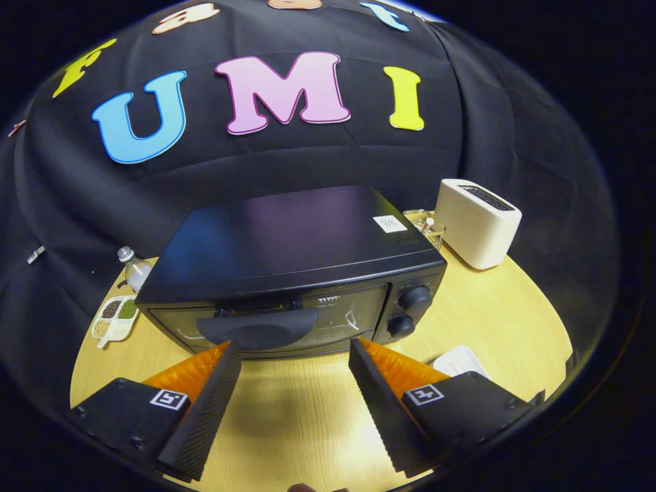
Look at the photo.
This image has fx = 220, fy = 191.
Find the depth of the oven at (292, 273).
a: 18.3 cm
b: 10.5 cm
a
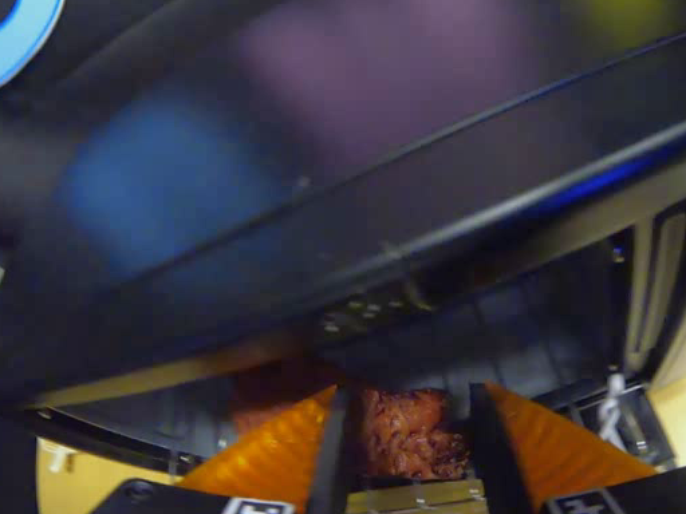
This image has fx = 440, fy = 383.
Find the depth of the open black toaster oven at (469, 157).
a: 7.0 cm
b: 4.9 cm
a
